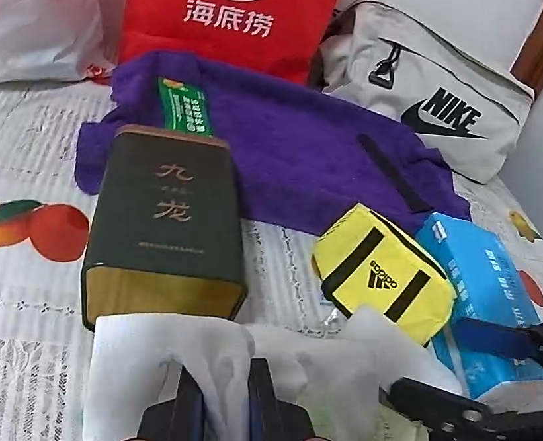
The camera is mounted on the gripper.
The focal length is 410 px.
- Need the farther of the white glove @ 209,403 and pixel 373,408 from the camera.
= pixel 373,408
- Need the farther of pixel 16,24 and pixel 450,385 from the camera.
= pixel 16,24
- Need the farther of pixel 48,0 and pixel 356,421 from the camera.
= pixel 48,0
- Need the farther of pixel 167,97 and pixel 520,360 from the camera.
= pixel 167,97
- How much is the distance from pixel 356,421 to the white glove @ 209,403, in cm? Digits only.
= 6.7
